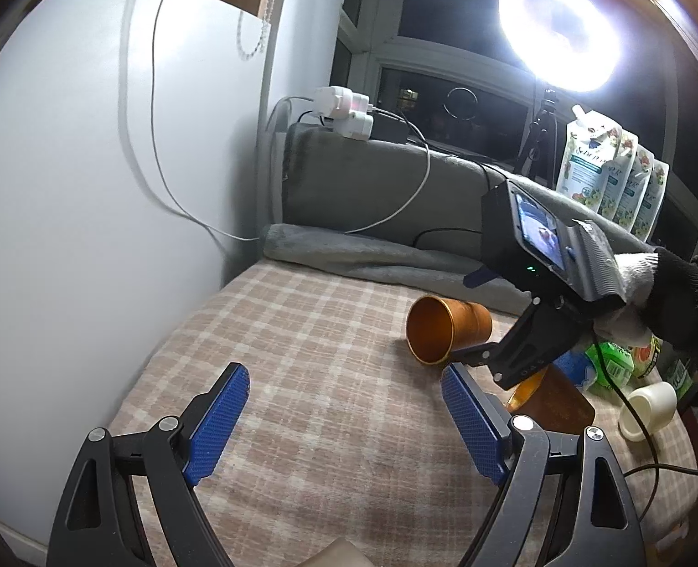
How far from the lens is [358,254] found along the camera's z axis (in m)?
0.394

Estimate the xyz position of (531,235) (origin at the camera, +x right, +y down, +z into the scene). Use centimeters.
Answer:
(11.2, -3.0, 14.3)

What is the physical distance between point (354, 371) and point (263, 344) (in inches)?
3.80

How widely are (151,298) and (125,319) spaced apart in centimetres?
4.4

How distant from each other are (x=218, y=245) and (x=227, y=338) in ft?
0.581

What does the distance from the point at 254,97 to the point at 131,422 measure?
445 mm

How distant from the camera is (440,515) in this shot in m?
0.144

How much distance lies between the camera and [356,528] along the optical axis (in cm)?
13.5

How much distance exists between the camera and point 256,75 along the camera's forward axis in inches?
12.70

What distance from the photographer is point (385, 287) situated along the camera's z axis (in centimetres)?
39.3

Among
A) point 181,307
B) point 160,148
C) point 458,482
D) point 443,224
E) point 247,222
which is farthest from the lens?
point 247,222

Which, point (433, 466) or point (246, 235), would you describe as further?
point (246, 235)

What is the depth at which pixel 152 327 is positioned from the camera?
272 millimetres

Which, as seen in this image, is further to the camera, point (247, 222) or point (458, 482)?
point (247, 222)

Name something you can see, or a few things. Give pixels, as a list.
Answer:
- ring light (560, 33)
- white cup (647, 410)

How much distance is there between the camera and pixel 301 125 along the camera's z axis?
389 millimetres

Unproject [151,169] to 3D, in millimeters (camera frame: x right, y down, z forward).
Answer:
(-202, -119, 218)

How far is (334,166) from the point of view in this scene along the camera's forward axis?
1.284 ft
